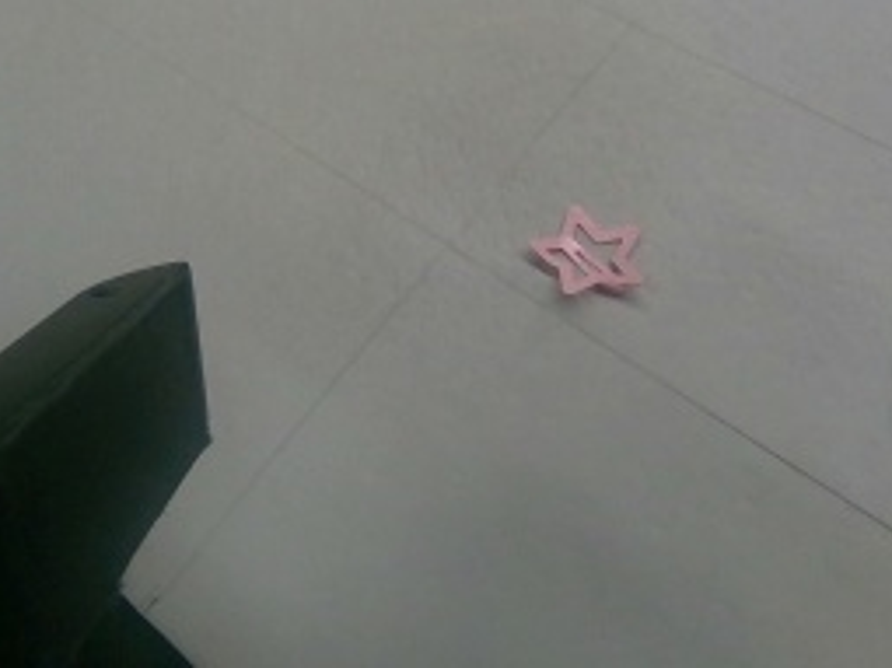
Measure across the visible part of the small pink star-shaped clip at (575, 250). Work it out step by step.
True span ≈ 2.5 cm
Edges: (533, 250), (631, 250)
Span in the image = 631 - 533 = 98 px
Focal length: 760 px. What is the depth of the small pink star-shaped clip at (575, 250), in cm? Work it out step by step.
Distance = focal length * true span / span in the image = 760 * 2.5 / 98 = 19.4 cm
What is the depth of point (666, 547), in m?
0.17
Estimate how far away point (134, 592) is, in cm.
16.7
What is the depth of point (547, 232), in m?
0.20
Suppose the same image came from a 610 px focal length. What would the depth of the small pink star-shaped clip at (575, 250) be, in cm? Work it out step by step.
Distance = focal length * true span / span in the image = 610 * 2.5 / 98 = 15.6 cm
